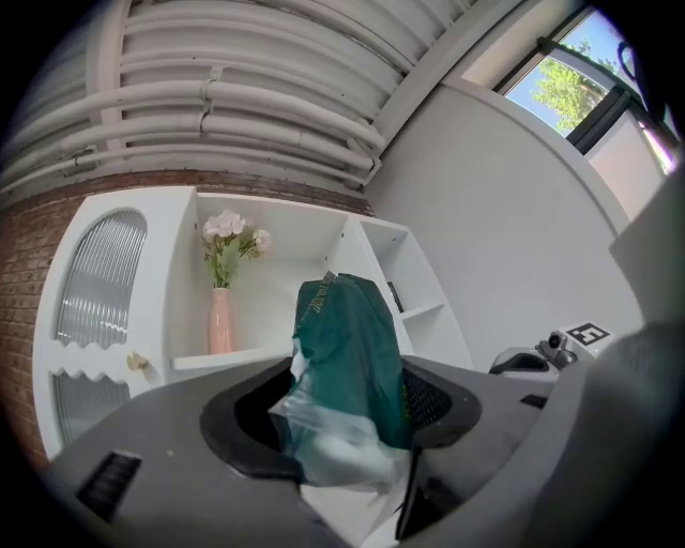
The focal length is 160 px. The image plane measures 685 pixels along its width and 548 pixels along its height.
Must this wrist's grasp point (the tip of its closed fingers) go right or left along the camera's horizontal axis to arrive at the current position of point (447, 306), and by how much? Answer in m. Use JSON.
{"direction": "right", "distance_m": 0.357}

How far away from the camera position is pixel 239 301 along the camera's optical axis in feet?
1.35

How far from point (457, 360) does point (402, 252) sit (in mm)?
462

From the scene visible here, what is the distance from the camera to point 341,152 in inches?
32.69

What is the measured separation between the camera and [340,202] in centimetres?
109.9

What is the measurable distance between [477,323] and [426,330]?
1.168 ft

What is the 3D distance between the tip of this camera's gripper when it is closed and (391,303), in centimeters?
27.7

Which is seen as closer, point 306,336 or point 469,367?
point 306,336

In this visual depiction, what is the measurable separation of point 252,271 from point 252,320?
0.16 m

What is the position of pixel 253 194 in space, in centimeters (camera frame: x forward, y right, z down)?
(75.9, -48.4, -42.9)

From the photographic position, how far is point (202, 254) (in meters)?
0.29

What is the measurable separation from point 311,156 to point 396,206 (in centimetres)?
64.7

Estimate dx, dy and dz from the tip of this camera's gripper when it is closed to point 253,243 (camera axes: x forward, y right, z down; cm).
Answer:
(20.6, -19.9, -11.7)

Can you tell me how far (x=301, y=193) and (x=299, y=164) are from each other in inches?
7.24

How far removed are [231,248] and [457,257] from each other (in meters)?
0.93

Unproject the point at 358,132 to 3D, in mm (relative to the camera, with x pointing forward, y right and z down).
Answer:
(734, 84, -791)

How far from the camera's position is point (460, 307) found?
720mm

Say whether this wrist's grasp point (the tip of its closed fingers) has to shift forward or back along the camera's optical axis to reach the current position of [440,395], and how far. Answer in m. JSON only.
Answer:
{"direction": "back", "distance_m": 0.050}

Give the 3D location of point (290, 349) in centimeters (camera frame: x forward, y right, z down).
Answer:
(22.2, -7.8, 11.3)

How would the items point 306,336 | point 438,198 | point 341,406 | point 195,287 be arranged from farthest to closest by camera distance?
point 438,198, point 195,287, point 306,336, point 341,406

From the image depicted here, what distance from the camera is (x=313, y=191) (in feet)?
3.35

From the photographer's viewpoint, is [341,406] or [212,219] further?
[212,219]

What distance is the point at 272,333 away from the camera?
16.39 inches

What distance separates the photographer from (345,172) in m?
1.01

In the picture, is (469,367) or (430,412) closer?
(430,412)

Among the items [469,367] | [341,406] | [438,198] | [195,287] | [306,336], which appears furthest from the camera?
[438,198]

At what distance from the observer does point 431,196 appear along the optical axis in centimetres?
83.8
